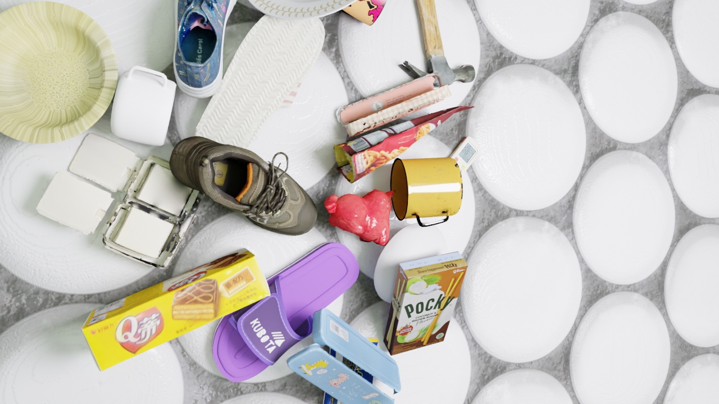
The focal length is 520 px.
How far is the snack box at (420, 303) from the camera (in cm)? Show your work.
Edges: (458, 253), (391, 354)
Physical size across the line of sight: about 19.5 cm
Size in the image = sqrt((458 - 391)^2 + (354 - 253)^2) = 121 px
Depth = focal length * physical size / size in the image = 520 * 19.5 / 121 = 83.8 cm
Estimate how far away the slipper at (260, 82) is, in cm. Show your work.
Edges: (303, 19), (220, 143)
Physical size across the line of sight: about 22.4 cm
Size in the image = sqrt((303 - 220)^2 + (143 - 19)^2) = 149 px
Depth = focal length * physical size / size in the image = 520 * 22.4 / 149 = 78.2 cm
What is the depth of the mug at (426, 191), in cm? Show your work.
Edges: (390, 189), (462, 189)
Physical size across the line of sight: about 11.5 cm
Size in the image = 462 - 390 = 72 px
Depth = focal length * physical size / size in the image = 520 * 11.5 / 72 = 83.1 cm
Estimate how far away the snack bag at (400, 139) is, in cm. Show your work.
Edges: (334, 157), (471, 107)
Physical size across the line of sight: about 22.9 cm
Size in the image = sqrt((471 - 334)^2 + (157 - 107)^2) = 146 px
Depth = focal length * physical size / size in the image = 520 * 22.9 / 146 = 81.6 cm
